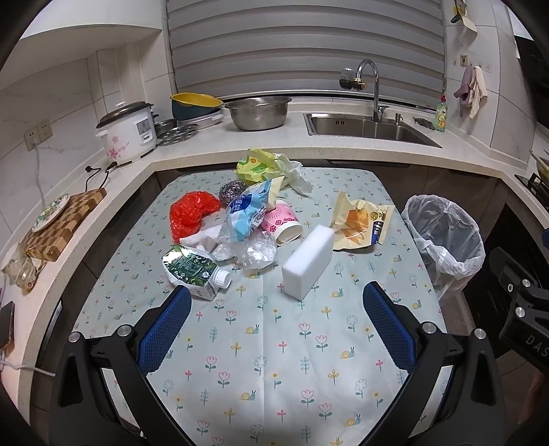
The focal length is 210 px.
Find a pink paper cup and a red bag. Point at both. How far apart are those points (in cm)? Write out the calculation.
Pink paper cup: pixel (281, 223), depth: about 37.6 cm
Red bag: pixel (187, 211), depth: about 40.7 cm
Difference in the image plane: about 19.1 cm
Depth difference = 40.7 - 37.6 = 3.1 cm
Total distance = sqrt(difference in the image plane^2 + depth difference^2) = sqrt(19.1^2 + 3.1^2) = 19.3 cm
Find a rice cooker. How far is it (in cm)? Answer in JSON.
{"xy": [126, 133], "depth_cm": 59.8}
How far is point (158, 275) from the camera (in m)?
0.356
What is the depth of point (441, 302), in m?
0.332
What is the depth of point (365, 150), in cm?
58.2
